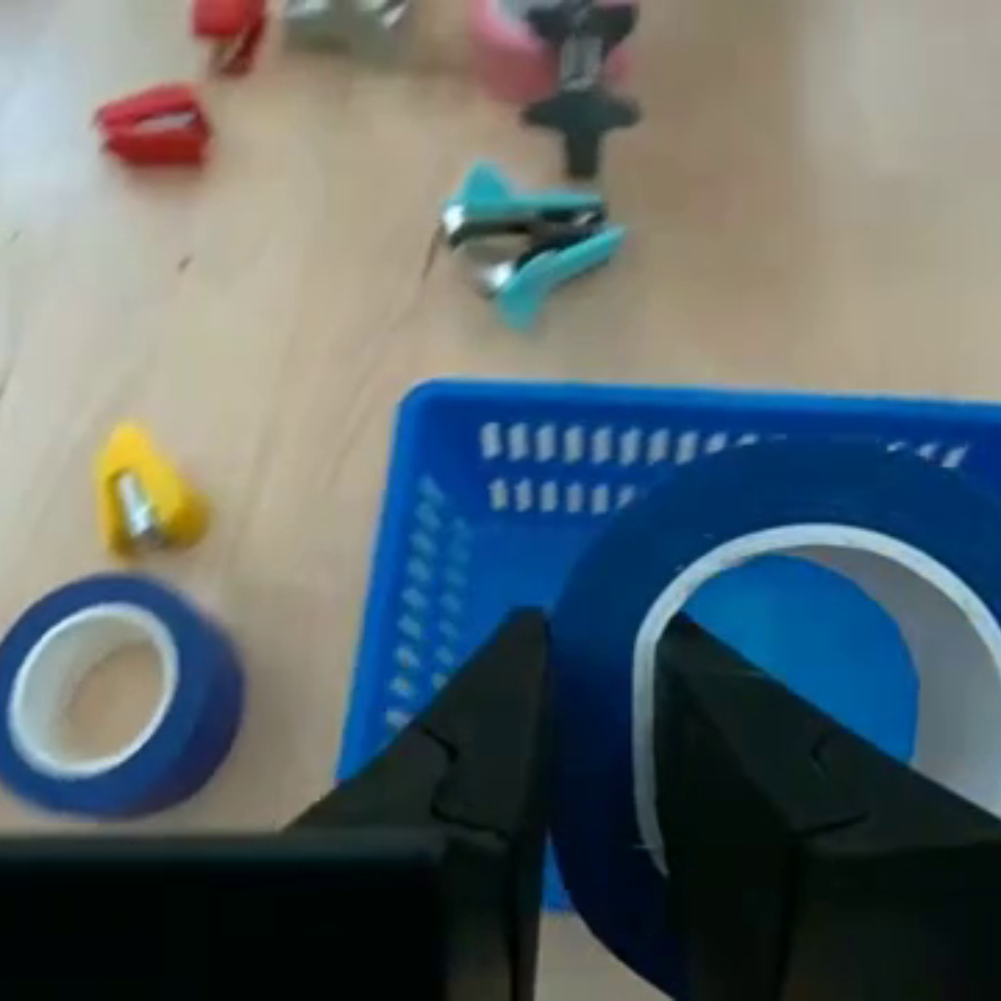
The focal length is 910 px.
(1) Of the two objects the small yellow stapler located at (151,510) and the glossy blue tape roll located at (104,613), which is shorter lengthwise in real life?
Solution: the small yellow stapler
(2) Relative position in the image: is the blue basket located at (524,457) right or left of the small yellow stapler located at (151,510)?
Solution: right
(3) For the glossy blue tape roll located at (104,613) to reach the blue basket located at (524,457), which vertical direction in the image does it need to move?
Solution: up
(4) Relative to the blue basket located at (524,457), which way is the glossy blue tape roll located at (104,613) in the photo: right or left?
Solution: left
